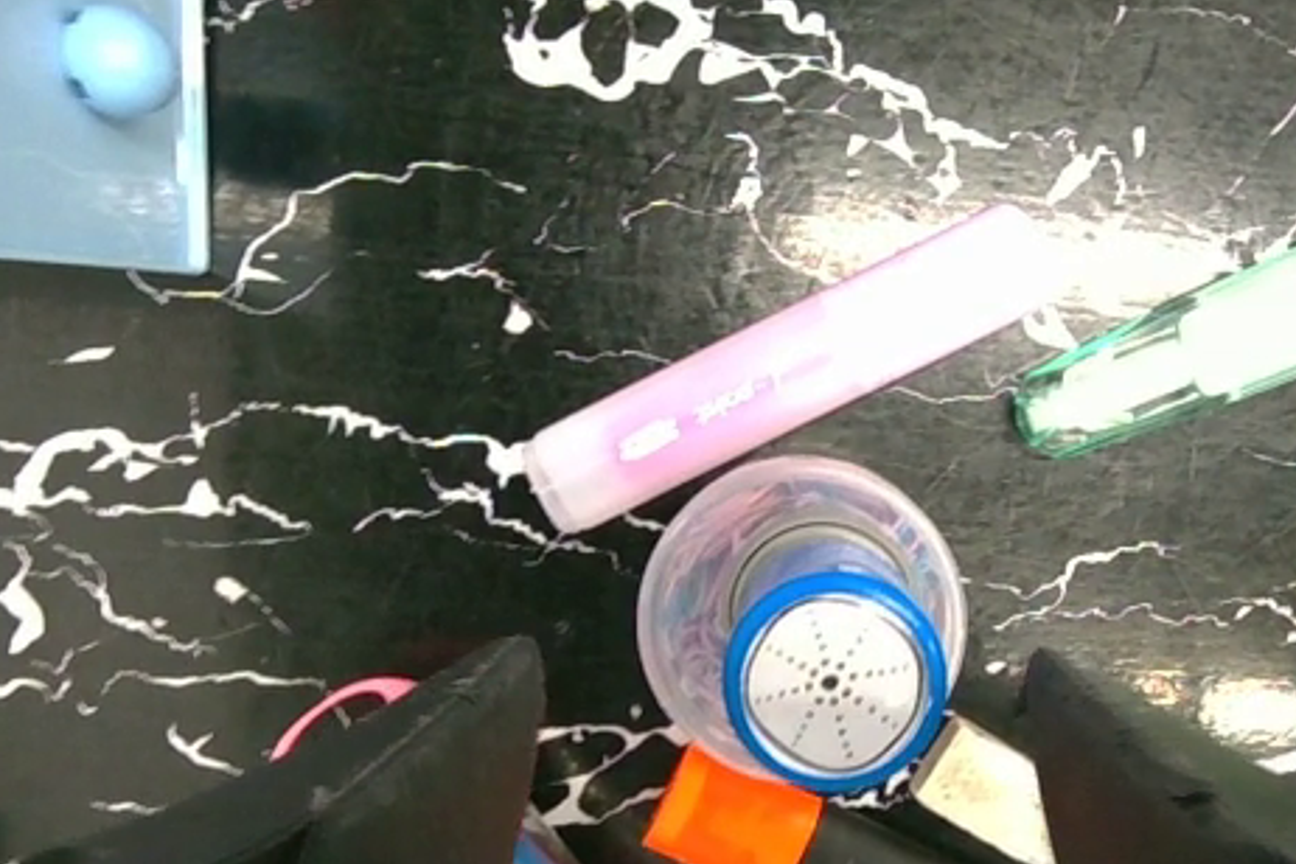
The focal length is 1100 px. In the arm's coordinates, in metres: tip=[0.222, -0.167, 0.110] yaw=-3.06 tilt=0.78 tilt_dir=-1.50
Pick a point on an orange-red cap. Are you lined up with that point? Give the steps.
Orange-red cap: pixel (741, 828)
Going straight down, the gripper lands at: (783, 679)
Gap right in the picture ≈ -0.009 m
Gap up in the picture ≈ -0.052 m
Picture right, in the arm's axes = (cos(yaw), sin(yaw)) = (cos(-3.06), sin(-3.06)) = (-0.997, -0.082)
Picture up, in the arm's axes = (-sin(yaw), cos(yaw)) = (0.082, -0.997)
Move = gap right × picture right + gap up × picture up = -0.009 × (-0.997, -0.082) + (-0.052) × (0.082, -0.997) = (0.005, 0.053) m
Goal = tip + move = (0.222, -0.167) + (0.005, 0.053) = (0.227, -0.114) m
Distance to move = √(0.005² + 0.053²) = 0.053 m
Lined up (within 0.02 m)? 0.053 ≥ 0.02, so no
